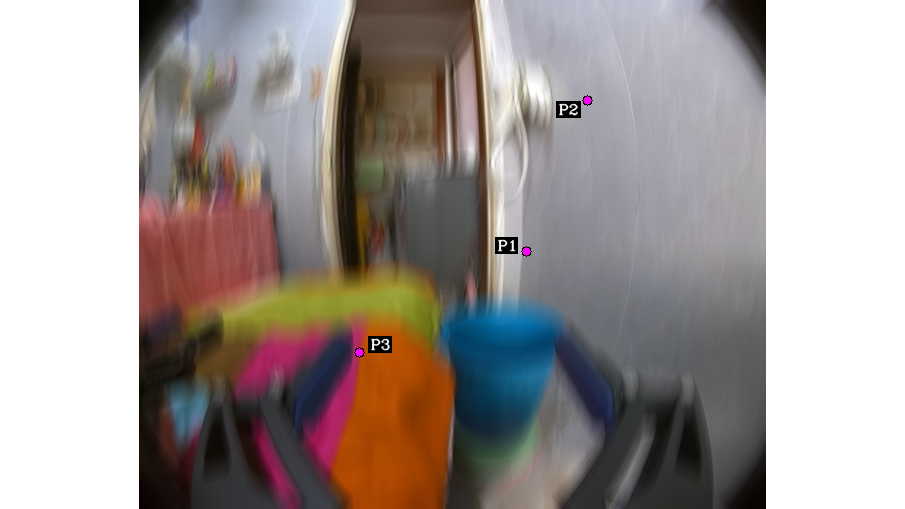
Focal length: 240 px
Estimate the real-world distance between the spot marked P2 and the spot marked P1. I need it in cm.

70.3

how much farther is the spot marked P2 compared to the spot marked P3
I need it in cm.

28.6

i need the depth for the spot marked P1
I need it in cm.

105.7

